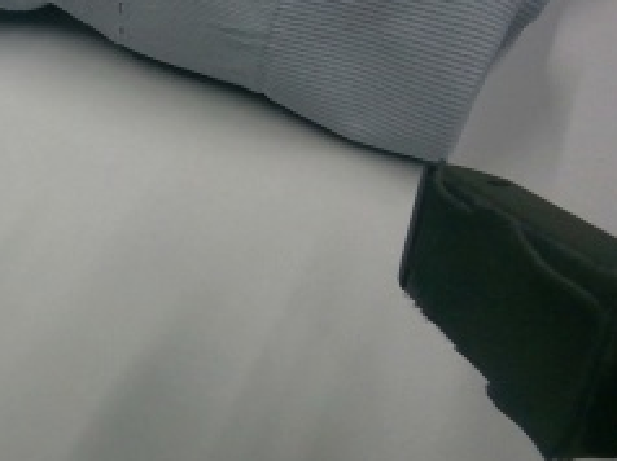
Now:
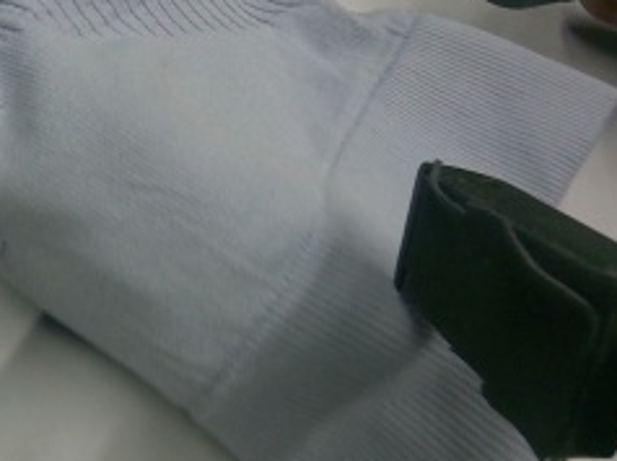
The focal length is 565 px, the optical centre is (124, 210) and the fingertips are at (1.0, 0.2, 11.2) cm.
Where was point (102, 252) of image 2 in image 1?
out of view
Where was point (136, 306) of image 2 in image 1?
[207, 3]
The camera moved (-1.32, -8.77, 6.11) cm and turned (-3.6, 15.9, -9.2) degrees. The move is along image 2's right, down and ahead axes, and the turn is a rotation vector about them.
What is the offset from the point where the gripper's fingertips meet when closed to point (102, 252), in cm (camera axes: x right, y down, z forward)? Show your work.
Match in image 1: out of view, so can't triangulate
Depth ≈ 10.1 cm
Right of the camera = (x - centre x) · depth / focal length = (102 - 124) · 10.1 / 565 = -0.4 cm
Down from the camera = (y - centre y) · depth / focal length = (252 - 210) · 10.1 / 565 = 0.8 cm
Offset = (right, down, depth) - fingertips = (-0.4, 0.8, 10.1) - (1.0, 0.2, 11.2) = (-1.4, 0.6, -1.1) cm
Would the fingertips close on that exact spot? yes
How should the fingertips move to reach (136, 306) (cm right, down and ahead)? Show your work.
Match in image 1: (207, 3)
Lens distortion: small
Corrected for the turn = (207, 3) rotated by (3.6, -15.9, 9.2) degrees = (85, -32)
Shift in y = -32 - 306 = -338 px
Pixels from centre = -32 - 210 = -242 px
Depth = (focal length · move down - pixels from centre · move ahead) / shift = (565 · (-8.77) - (-242) · 6.11) / (-338) = (-4955.05 - (-1478.62)) / (-338) = -3476.43 / (-338) = 10.3 cm
Right of the camera = (x - centre x) · depth / focal length = (136 - 124) · 10.3 / 565 = 0.2 cm
Down from the camera = (y - centre y) · depth / focal length = (306 - 210) · 10.3 / 565 = 1.8 cm
Offset = (right, down, depth) - fingertips = (0.2, 1.8, 10.3) - (1.0, 0.2, 11.2) = (-0.8, 1.6, -0.9) cm
Would the fingertips close on that exact spot? maybe
